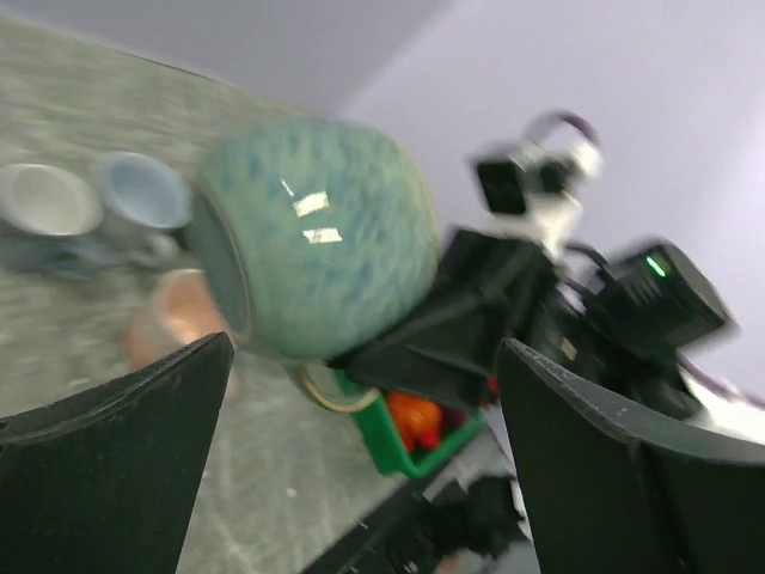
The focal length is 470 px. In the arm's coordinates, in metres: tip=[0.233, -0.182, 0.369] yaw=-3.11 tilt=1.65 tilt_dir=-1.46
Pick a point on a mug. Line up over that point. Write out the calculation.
Mug: pixel (145, 194)
Spot straight below the gripper: (10, 567)
Gap right in the picture ≈ -0.066 m (measured in the arm's xy plane; from this camera angle, the point appears right of the landing spot)
Gap up in the picture ≈ 0.308 m
Picture right, in the arm's axes = (cos(yaw), sin(yaw)) = (cos(-3.11), sin(-3.11)) = (-1.000, -0.032)
Picture up, in the arm's axes = (-sin(yaw), cos(yaw)) = (0.032, -1.000)
Move = gap right × picture right + gap up × picture up = -0.066 × (-1.000, -0.032) + 0.308 × (0.032, -1.000) = (0.076, -0.306) m
Target = tip + move = (0.233, -0.182) + (0.076, -0.306) = (0.309, -0.488) m
Length of the move = √(0.076² + (-0.306)²) = 0.315 m
Lined up already (within 0.02 m)? 0.315 ≥ 0.02, so no
